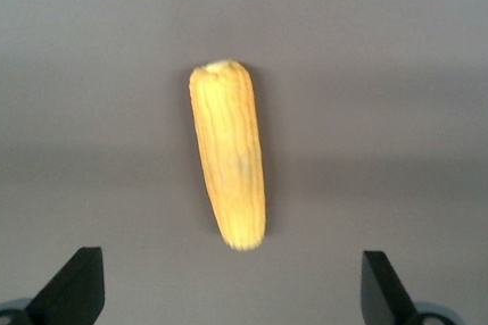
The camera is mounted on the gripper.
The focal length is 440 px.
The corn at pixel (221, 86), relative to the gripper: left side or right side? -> left
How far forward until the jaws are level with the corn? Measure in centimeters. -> 17.4 cm
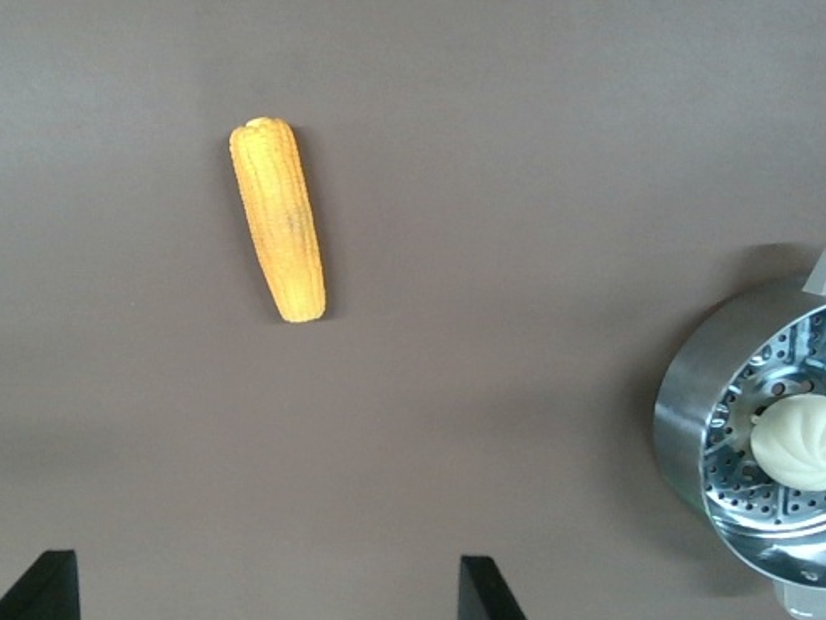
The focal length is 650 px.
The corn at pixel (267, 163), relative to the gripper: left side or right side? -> left
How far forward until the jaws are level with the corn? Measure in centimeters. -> 32.5 cm
